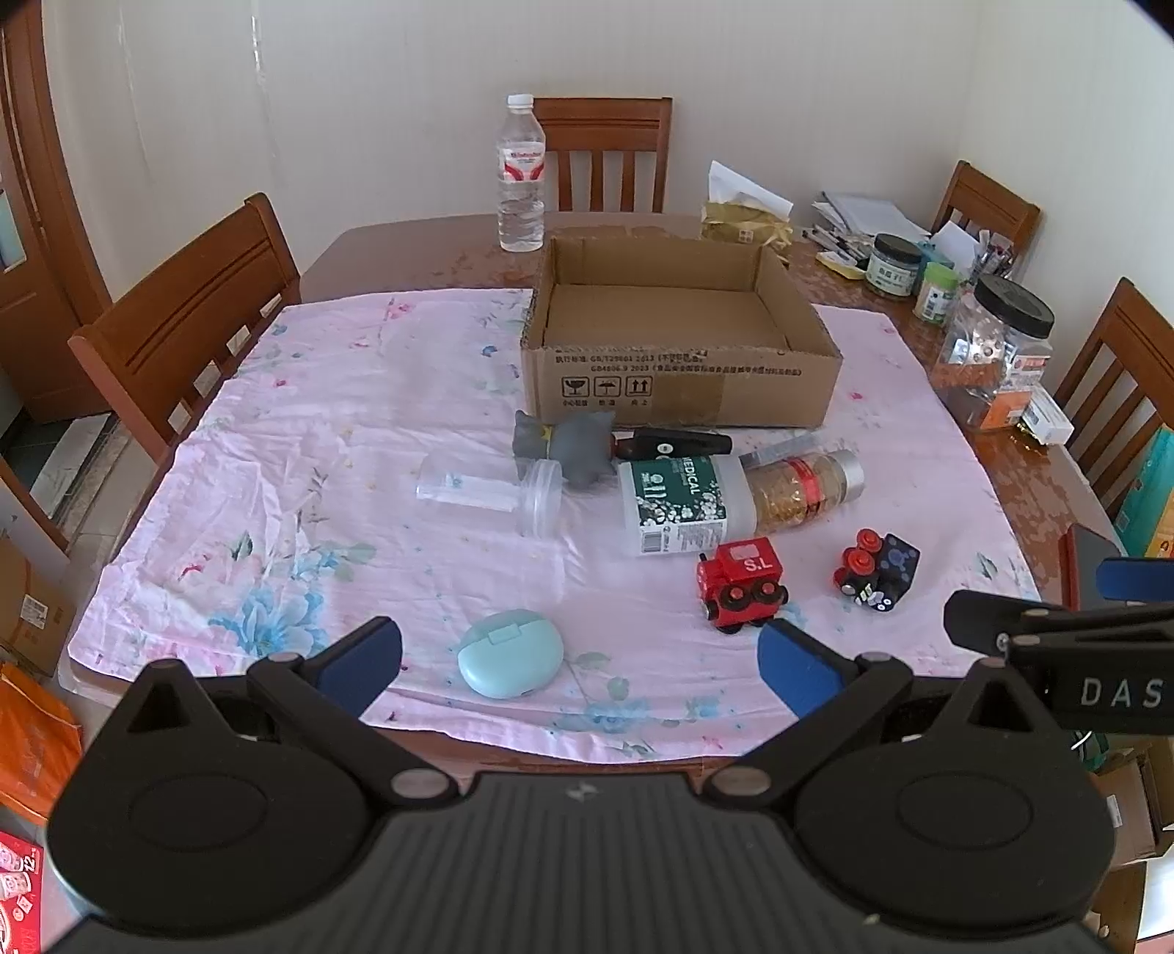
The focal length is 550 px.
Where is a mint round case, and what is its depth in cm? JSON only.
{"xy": [510, 652], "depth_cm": 28.9}
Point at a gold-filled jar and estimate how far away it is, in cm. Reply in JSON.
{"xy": [803, 483], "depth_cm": 34.4}
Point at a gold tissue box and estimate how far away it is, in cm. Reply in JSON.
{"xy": [746, 220], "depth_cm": 66.2}
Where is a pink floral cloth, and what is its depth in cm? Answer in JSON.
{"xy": [367, 513], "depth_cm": 37.8}
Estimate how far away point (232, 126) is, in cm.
107.6
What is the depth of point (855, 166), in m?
1.24
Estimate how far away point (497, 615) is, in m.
0.31
